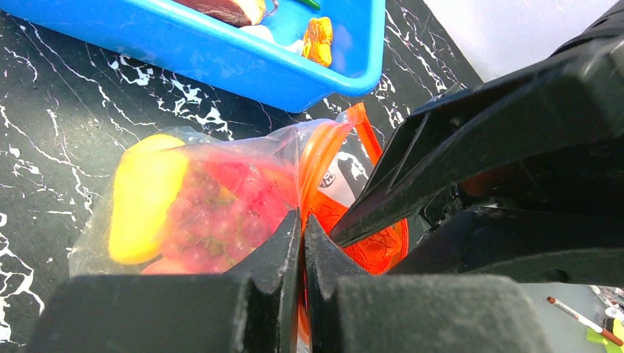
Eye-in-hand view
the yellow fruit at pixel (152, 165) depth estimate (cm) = 27.3
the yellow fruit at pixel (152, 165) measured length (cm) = 11.6
